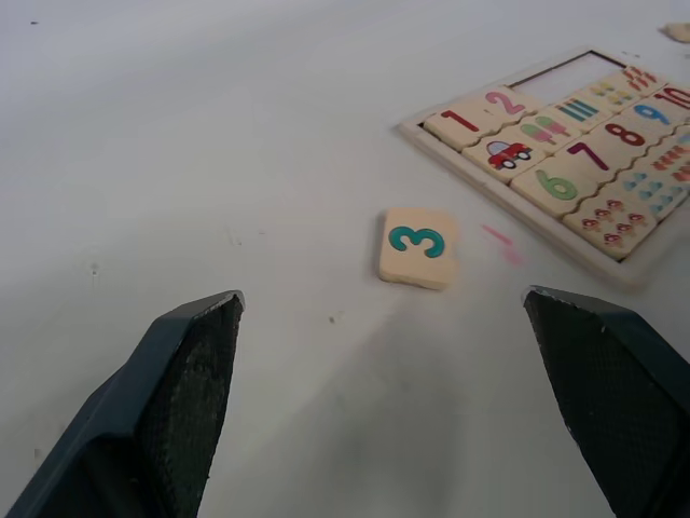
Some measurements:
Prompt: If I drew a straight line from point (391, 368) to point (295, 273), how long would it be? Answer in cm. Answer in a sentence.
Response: The distance from point (391, 368) to point (295, 273) is 4.7 centimeters.

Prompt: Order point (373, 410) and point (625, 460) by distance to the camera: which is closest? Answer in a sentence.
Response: Comparing how far point (373, 410) and point (625, 460) are from the camera, the nearer is point (625, 460).

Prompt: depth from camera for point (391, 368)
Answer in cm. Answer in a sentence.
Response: The photo places point (391, 368) at a depth of 13.0 centimeters.

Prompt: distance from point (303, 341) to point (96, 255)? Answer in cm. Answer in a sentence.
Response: Taking depth into account, point (303, 341) and point (96, 255) are 8.0 centimeters apart.

